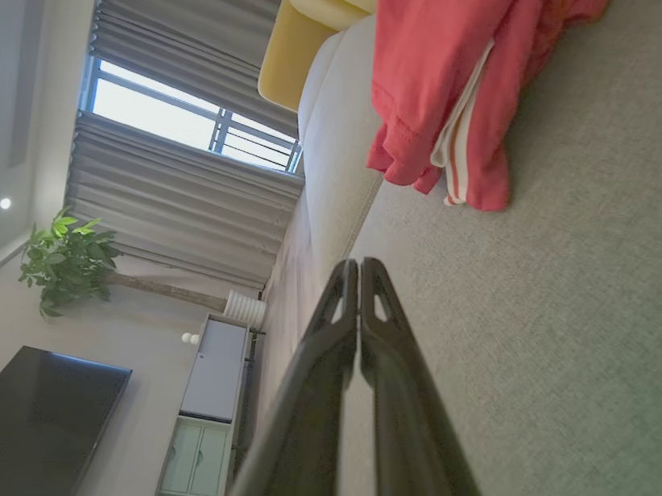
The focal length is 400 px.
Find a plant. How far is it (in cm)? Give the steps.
Position in the image: (69, 260)
Opposite edges: (54, 316), (81, 220)
Span in pixels = √((81 - 54)² + (316 - 220)²) = 100 px
Real span ≈ 78.3 cm
Depth = focal length · real span / span in pixels = 400 · 78.3 / 100 = 313.2 cm
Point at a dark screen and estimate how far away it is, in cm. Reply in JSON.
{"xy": [31, 425], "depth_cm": 218.0}
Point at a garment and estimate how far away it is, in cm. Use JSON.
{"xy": [460, 55], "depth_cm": 18.8}
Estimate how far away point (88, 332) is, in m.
2.988
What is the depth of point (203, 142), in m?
3.725
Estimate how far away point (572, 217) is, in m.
0.170
